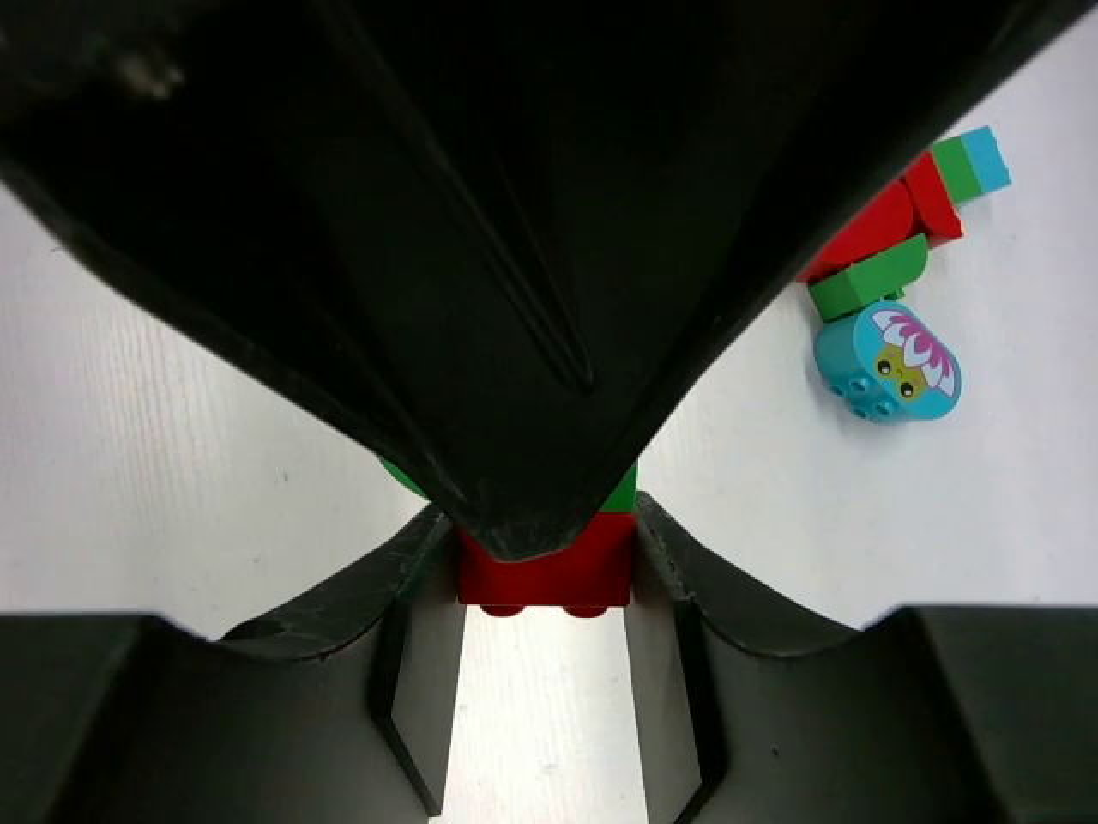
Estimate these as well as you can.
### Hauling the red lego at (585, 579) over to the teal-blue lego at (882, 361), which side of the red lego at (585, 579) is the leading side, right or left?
Right

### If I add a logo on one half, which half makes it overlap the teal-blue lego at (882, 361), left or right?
Right

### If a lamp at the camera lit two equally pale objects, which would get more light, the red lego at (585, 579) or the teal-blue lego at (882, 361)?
The red lego

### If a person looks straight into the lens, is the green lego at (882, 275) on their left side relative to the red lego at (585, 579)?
Yes

